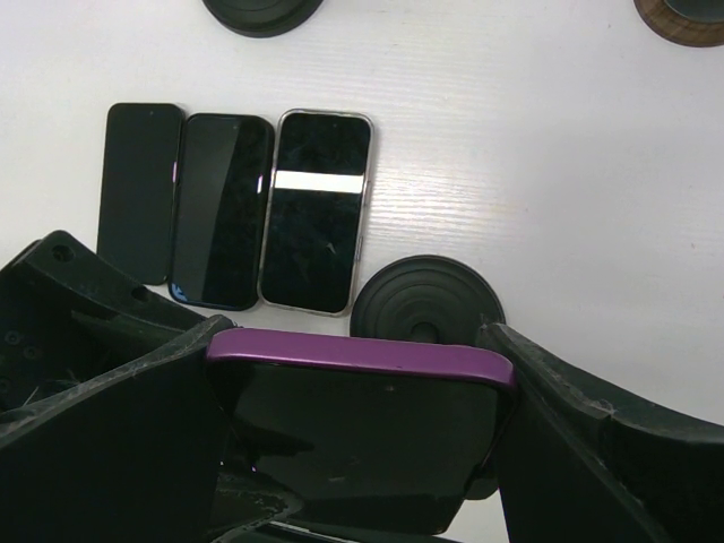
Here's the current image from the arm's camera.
How big is the gap between the gripper tips and the purple-edged phone?
a) 7 centimeters
b) 4 centimeters
Answer: b) 4 centimeters
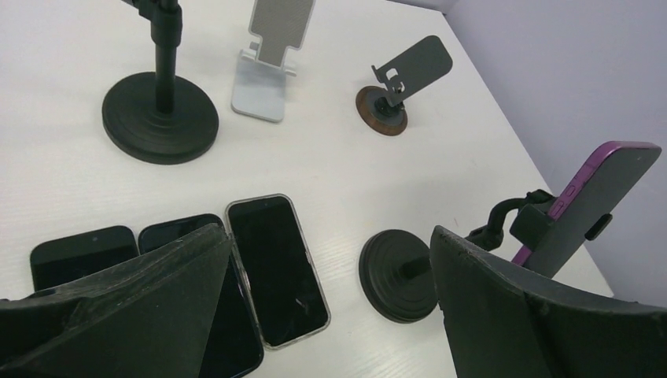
How big is the gap between the gripper tips and the dark stand at (158, 110)?
a) 29 centimeters
b) 17 centimeters
Answer: a) 29 centimeters
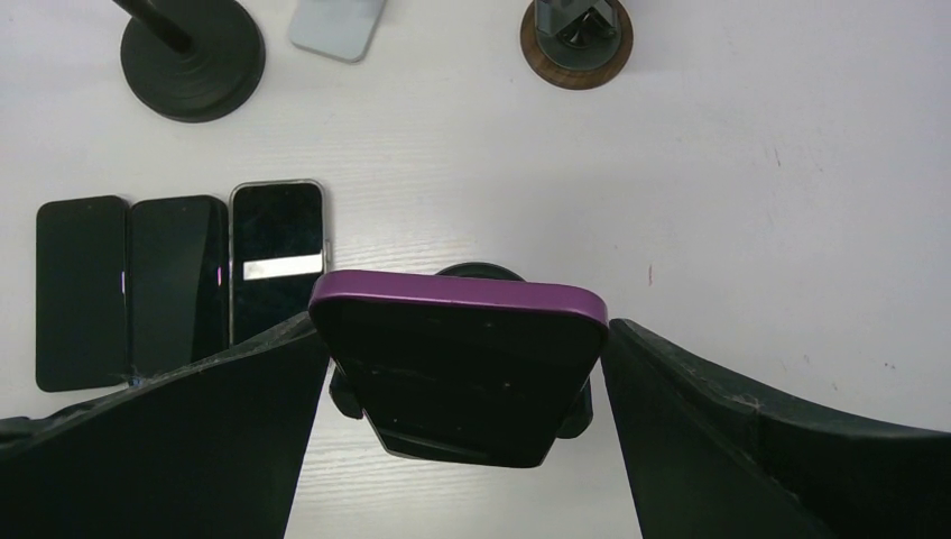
How big is the gap between the gripper tips and the purple-edged phone in cm? Roughly is fine.
Answer: 3 centimeters
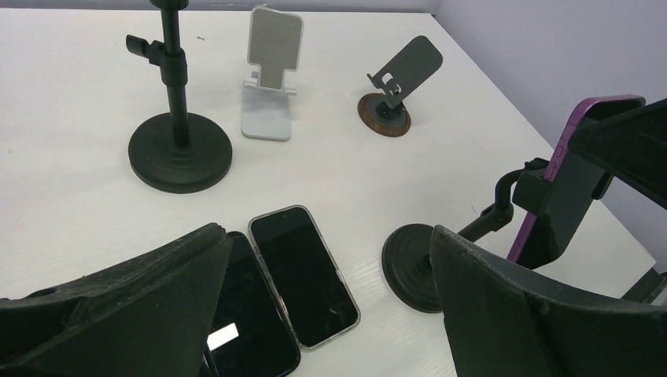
How big is the gap between the gripper tips and the purple case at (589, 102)?
a) 9 centimeters
b) 18 centimeters
Answer: b) 18 centimeters
